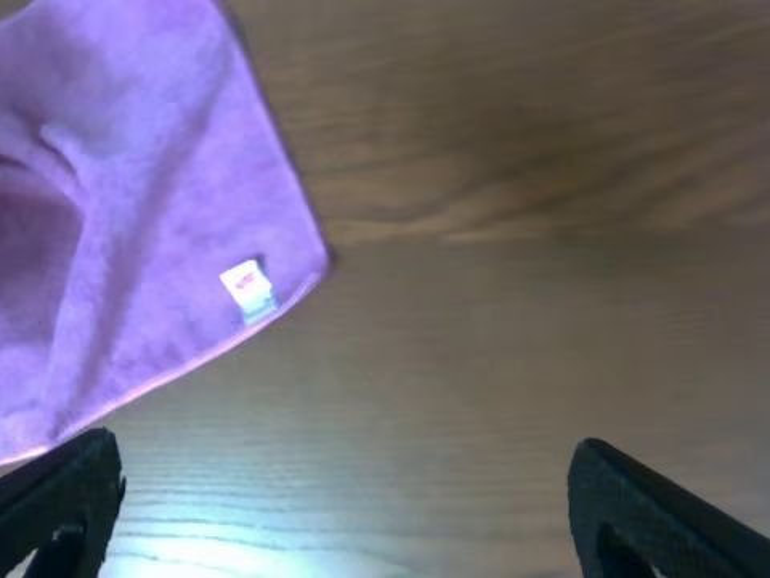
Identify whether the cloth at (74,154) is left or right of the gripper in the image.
I'd say left.

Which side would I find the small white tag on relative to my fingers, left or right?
Left, no doubt.

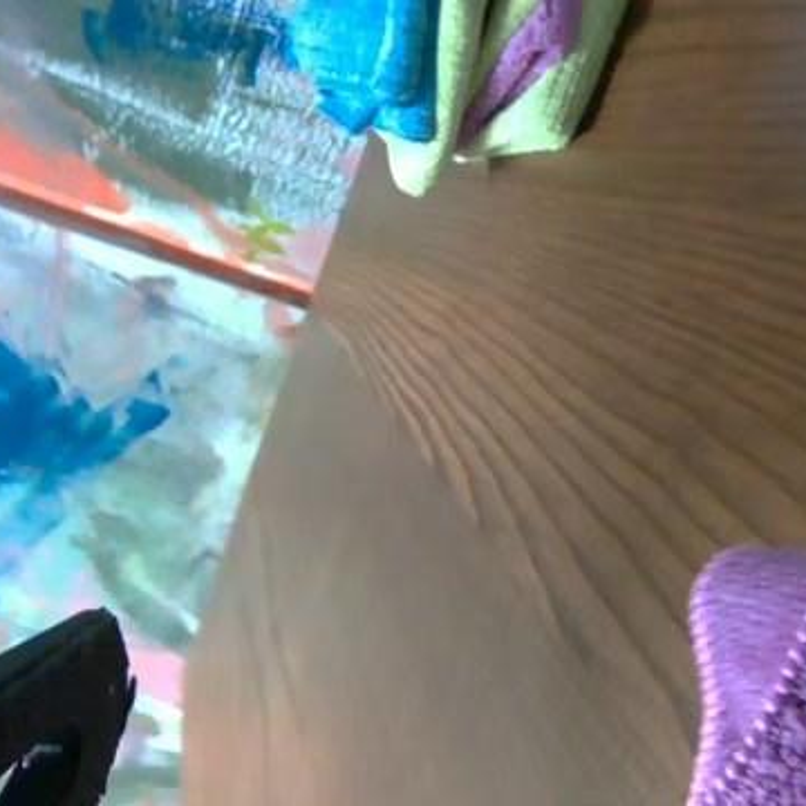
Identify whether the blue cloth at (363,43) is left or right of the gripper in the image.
I'd say left.

